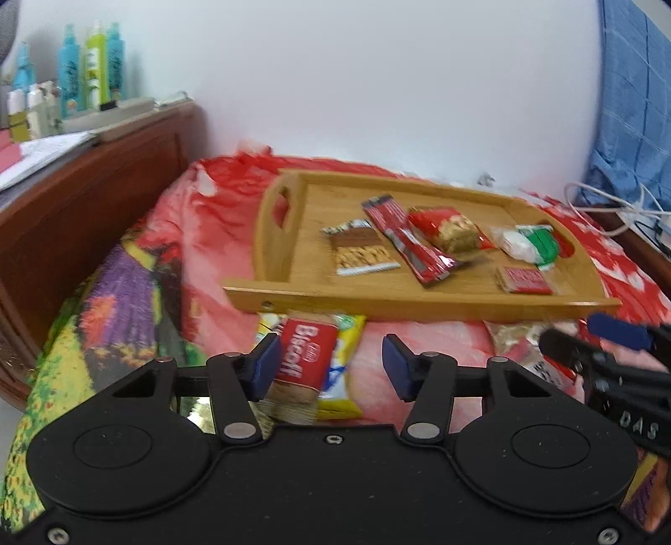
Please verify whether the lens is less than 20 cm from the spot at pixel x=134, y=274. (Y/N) N
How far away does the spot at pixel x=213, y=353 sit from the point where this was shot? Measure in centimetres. 19 cm
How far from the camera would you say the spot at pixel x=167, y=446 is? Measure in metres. 0.05 m
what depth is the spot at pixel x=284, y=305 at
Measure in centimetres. 21 cm
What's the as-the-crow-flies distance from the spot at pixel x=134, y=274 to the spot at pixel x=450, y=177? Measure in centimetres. 63 cm
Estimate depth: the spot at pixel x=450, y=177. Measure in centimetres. 65 cm
